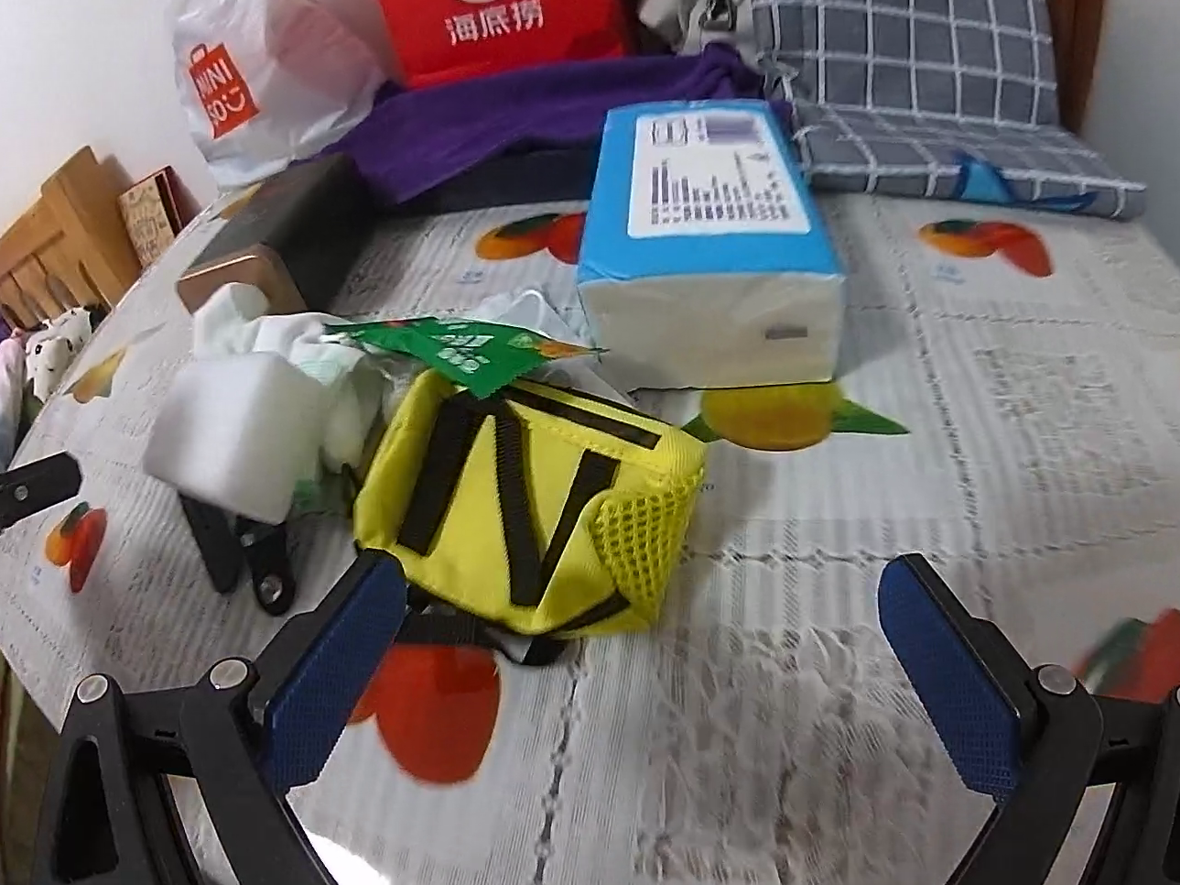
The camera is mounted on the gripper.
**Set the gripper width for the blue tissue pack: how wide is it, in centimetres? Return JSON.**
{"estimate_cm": 9}

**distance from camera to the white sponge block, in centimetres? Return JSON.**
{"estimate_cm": 14}

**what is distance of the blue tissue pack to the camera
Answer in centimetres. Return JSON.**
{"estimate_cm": 18}

